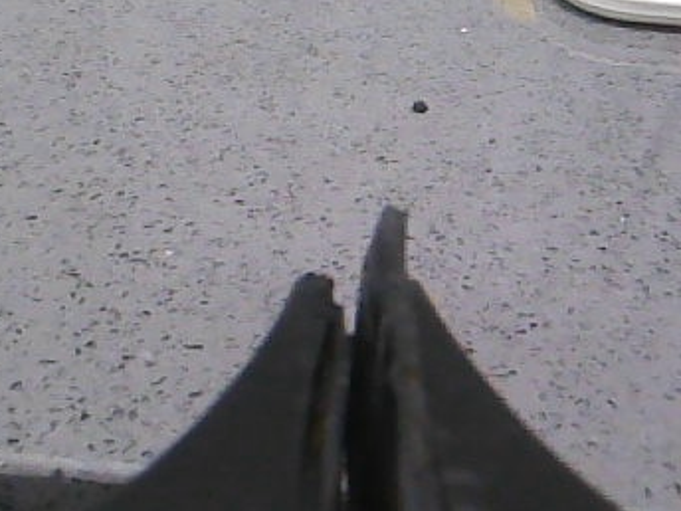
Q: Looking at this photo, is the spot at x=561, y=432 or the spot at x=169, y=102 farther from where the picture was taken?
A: The spot at x=169, y=102
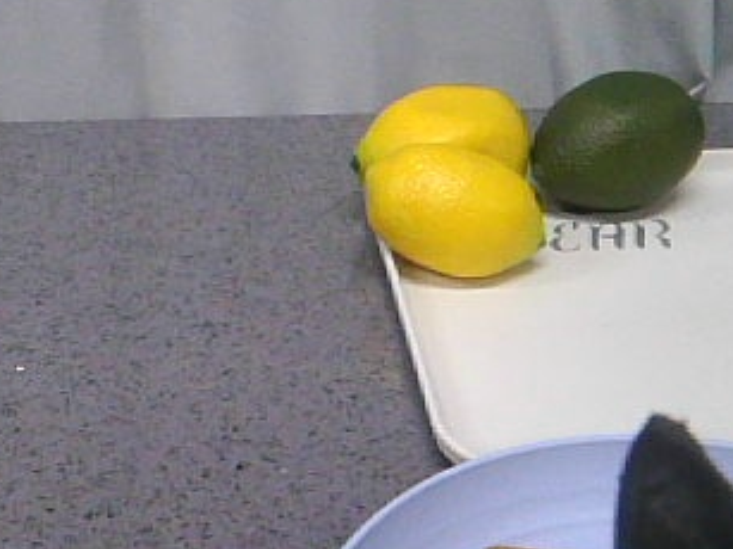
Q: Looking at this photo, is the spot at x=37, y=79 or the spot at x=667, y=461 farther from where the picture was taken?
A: The spot at x=37, y=79
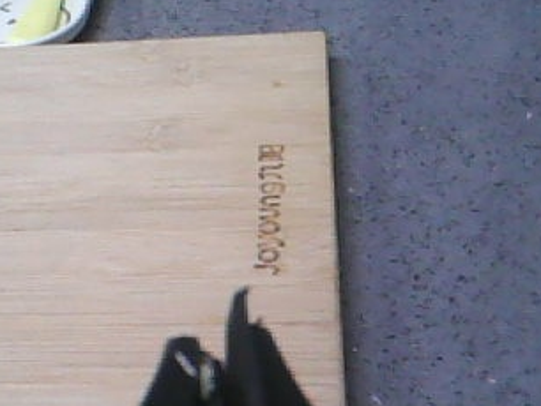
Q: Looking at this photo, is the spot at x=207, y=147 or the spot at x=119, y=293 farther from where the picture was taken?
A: The spot at x=207, y=147
